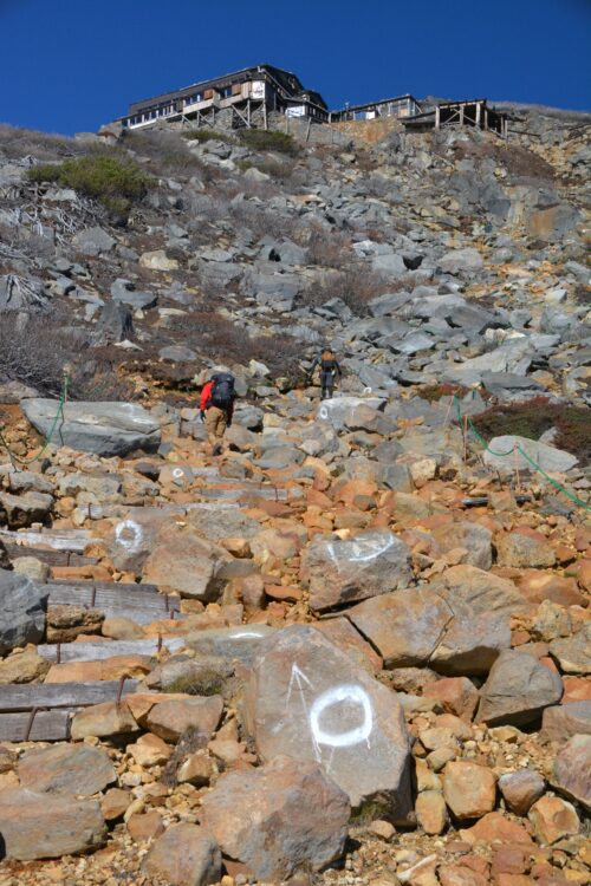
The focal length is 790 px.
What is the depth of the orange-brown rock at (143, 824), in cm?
316.2
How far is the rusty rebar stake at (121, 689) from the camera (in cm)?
420.7
